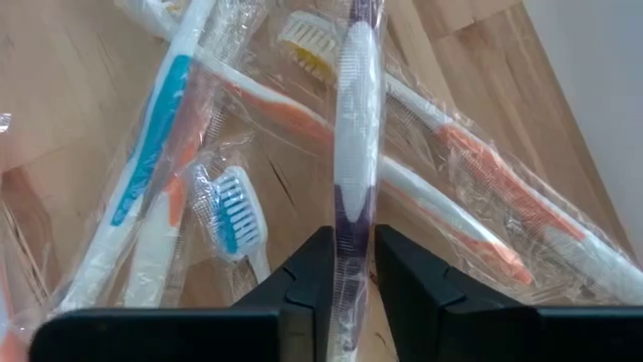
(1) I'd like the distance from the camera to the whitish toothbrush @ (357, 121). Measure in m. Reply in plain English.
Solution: Looking through the camera, the whitish toothbrush @ (357, 121) is about 0.098 m away.
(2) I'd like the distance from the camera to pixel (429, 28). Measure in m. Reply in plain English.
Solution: Looking through the camera, pixel (429, 28) is about 0.118 m away.
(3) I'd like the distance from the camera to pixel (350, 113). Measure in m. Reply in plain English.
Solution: Looking through the camera, pixel (350, 113) is about 0.099 m away.
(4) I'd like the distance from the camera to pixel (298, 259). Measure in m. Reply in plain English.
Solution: Looking through the camera, pixel (298, 259) is about 0.077 m away.
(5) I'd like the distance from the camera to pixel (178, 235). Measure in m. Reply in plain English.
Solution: Looking through the camera, pixel (178, 235) is about 0.122 m away.
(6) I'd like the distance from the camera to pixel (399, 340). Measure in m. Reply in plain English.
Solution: Looking through the camera, pixel (399, 340) is about 0.082 m away.
